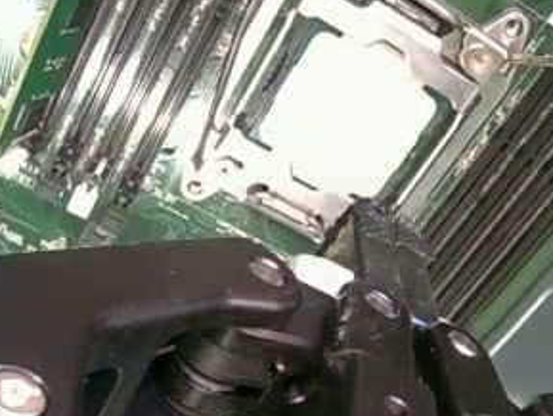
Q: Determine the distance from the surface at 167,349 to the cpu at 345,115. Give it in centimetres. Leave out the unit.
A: 13.7
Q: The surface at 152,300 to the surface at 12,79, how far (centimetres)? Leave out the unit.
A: 16.6
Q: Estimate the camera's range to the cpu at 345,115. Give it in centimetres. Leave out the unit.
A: 23.1
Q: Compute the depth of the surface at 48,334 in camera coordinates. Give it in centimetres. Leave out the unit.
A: 7.9
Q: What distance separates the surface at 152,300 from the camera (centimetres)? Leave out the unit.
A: 9.4
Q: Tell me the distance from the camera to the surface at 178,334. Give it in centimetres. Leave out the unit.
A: 9.9
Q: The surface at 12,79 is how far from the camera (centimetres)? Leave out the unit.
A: 23.9
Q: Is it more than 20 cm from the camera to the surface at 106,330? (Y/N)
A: N.
